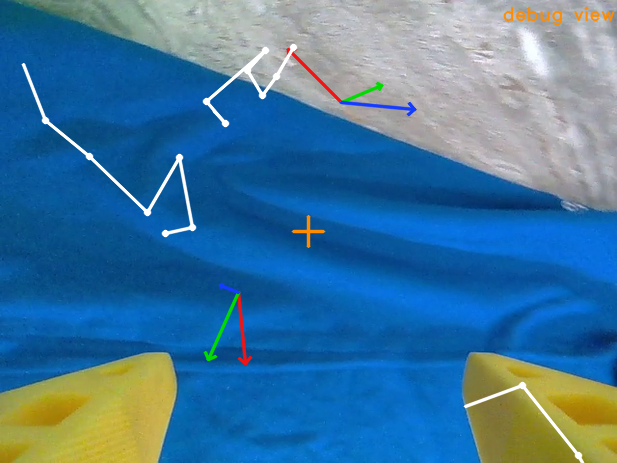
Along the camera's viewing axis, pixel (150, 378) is 8.2 centimeters out.
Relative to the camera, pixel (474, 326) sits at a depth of 21.9 centimeters.
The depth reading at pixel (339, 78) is 18.1 centimeters.
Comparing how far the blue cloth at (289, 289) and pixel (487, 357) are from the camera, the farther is the blue cloth at (289, 289).
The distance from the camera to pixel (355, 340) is 19.6 centimeters.
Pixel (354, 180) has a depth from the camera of 18.6 centimeters.
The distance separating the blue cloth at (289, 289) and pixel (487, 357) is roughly 11.0 centimeters.
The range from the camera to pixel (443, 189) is 20.2 centimeters.
